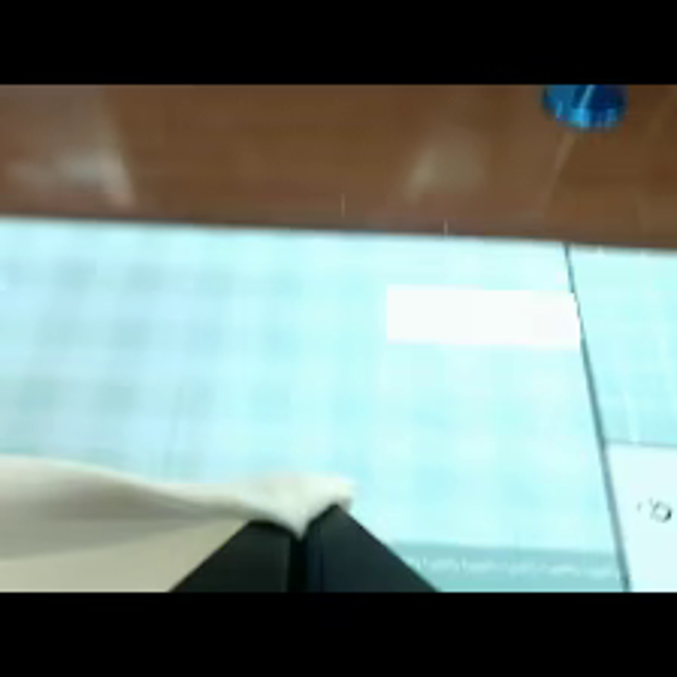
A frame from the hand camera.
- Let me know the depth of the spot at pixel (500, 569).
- 62.5 cm
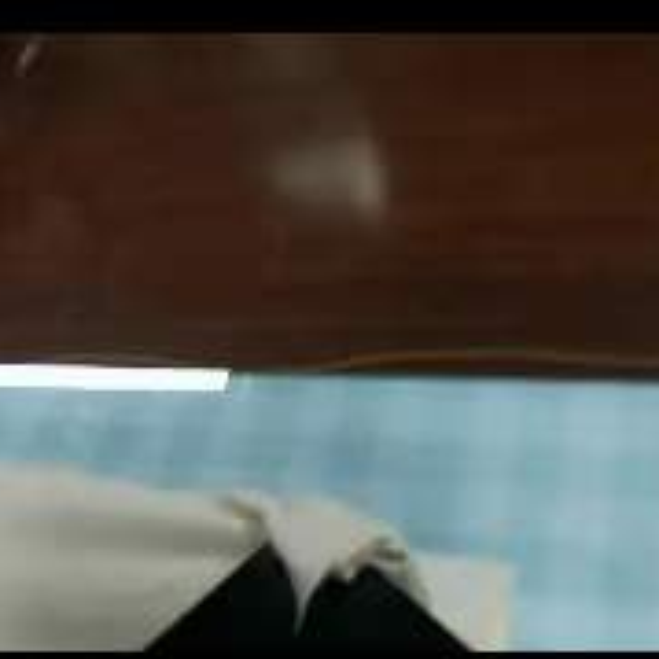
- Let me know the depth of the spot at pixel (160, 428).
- 78.3 cm
